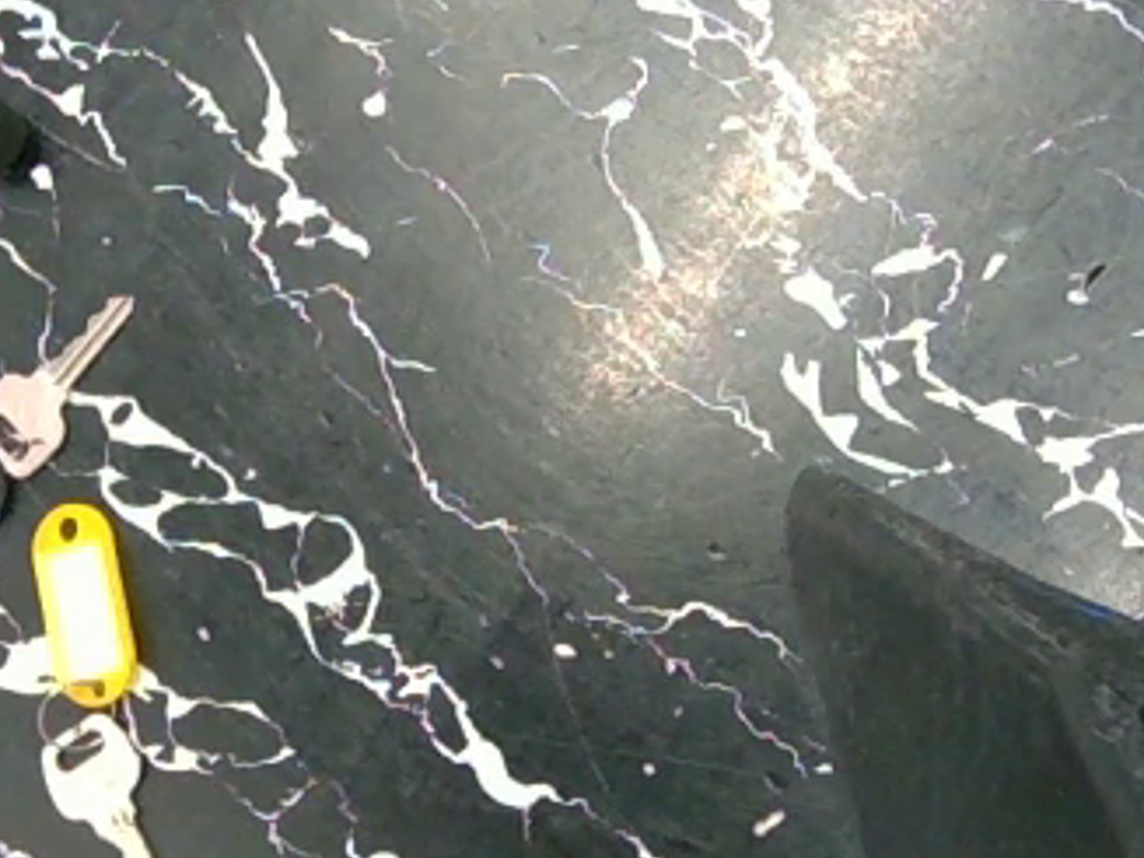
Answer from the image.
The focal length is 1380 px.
<question>Suppose the picture is rotated 270 degrees clockwise. Is the silver key at (103, 796) then in the top or bottom half?
(A) top (B) bottom</question>
<answer>B</answer>
<question>With x increasing rightward, is the step dx from the image centre to the silver key at (103, 796) positive?
(A) no (B) yes</question>
<answer>A</answer>
<question>If paint floods the photo upward from the bottom, does the yellow-tagged key at (82, 604) stay clear of it longer than the silver key at (103, 796)?
(A) no (B) yes</question>
<answer>B</answer>
